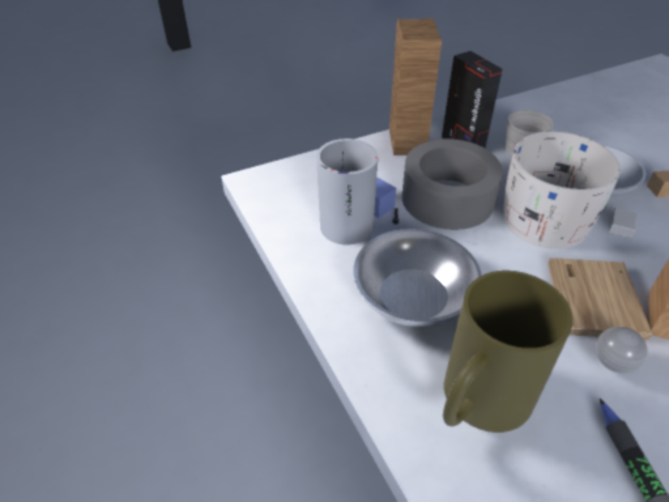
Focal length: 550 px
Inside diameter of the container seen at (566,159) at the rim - 10 cm
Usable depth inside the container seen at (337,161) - 9 cm
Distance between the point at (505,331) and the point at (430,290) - 10 cm
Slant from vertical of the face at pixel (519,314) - 0 deg
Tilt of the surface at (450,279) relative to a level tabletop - 40 deg
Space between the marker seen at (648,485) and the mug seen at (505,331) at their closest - 5 cm
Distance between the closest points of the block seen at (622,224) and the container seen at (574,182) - 2 cm
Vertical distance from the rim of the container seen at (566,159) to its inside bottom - 8 cm
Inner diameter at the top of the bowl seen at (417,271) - 11 cm
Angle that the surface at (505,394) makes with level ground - 90 deg
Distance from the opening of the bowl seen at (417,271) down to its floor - 3 cm
